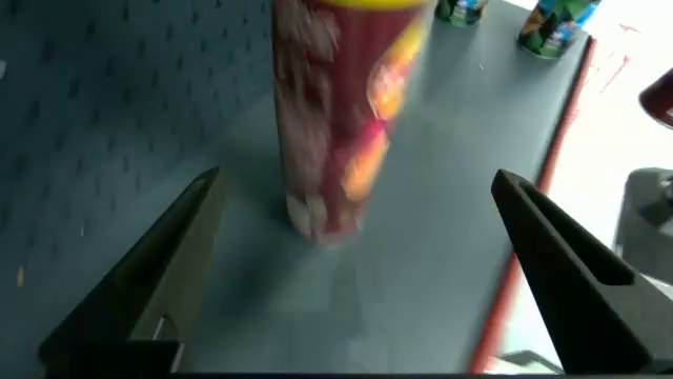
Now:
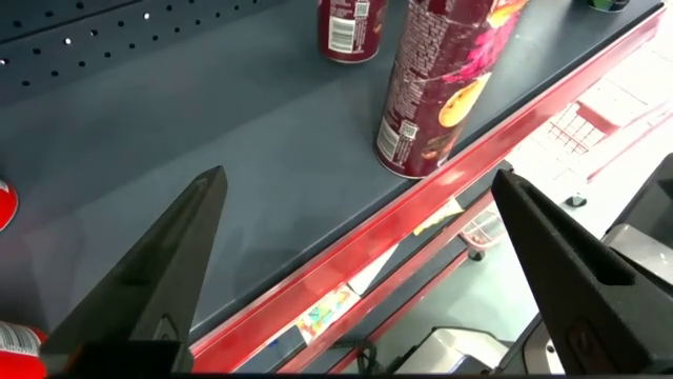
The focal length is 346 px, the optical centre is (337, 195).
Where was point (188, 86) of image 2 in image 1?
hidden
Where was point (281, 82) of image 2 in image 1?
[255, 271]
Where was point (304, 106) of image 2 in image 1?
[299, 303]
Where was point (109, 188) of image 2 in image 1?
out of view
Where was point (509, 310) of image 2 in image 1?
hidden
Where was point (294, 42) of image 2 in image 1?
[251, 199]
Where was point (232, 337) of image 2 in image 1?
out of view
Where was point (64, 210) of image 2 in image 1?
out of view
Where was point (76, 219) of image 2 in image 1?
out of view
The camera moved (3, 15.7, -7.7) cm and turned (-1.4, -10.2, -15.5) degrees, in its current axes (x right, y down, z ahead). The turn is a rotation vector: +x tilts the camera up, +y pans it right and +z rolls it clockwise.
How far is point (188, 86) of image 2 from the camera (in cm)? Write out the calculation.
Match in image 1: hidden, so can't triangulate
Estimated depth ~ 34.6 cm
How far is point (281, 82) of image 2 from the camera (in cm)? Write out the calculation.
Match in image 1: (255, 271)
Lens distortion: small
With the camera's turn undone = (255, 271) rotated by (1.4, 10.2, 15.5) degrees = (302, 244)
Parallax in y = 244 - 82 = 162 px
Pixels from centre = 244 - 195 = 49 px
Depth = (focal length * move down - pixels from centre * move ahead) / parallax = (346 * 15.7 - 49 * (-7.7)) / 162 = (5432.2 - (-377.3)) / 162 = 5809.5 / 162 = 35.9 cm
